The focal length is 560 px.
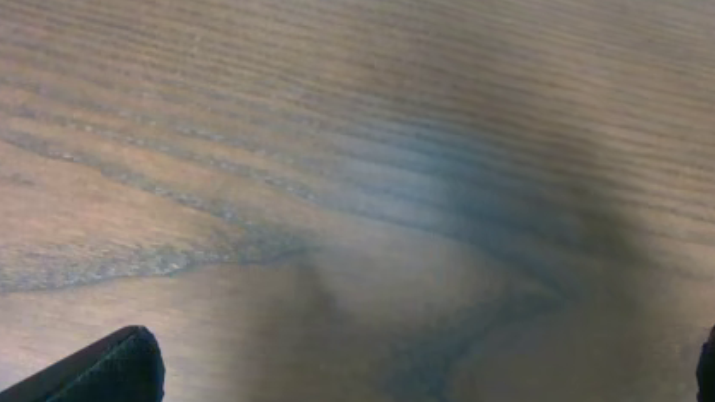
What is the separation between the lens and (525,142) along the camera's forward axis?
19.9 centimetres

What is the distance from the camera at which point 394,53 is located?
207 millimetres

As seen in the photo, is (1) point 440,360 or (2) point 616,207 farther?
(2) point 616,207

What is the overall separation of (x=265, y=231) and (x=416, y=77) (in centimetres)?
7.9

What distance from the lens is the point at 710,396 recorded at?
87 millimetres

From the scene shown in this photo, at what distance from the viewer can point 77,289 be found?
17.0 cm

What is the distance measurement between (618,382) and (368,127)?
0.386 feet

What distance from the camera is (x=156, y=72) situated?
196mm

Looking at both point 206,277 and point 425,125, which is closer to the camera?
point 206,277

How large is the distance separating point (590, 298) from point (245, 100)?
13.5 cm

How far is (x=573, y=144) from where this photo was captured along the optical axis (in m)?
0.200

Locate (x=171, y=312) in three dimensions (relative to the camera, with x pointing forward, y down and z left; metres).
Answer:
(0.169, 0.032, 0.053)

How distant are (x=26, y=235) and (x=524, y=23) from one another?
0.189 m

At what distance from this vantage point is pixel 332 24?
0.210 metres

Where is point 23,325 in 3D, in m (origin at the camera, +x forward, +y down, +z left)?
(0.165, 0.034, 0.090)

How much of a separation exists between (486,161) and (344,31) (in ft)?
0.240

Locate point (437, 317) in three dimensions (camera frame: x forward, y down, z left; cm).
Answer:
(17.4, 3.6, -2.5)

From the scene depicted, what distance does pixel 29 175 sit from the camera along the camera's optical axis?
0.592 ft

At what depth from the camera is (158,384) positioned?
0.104m

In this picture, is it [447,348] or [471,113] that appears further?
[471,113]

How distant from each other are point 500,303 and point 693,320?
0.069 meters
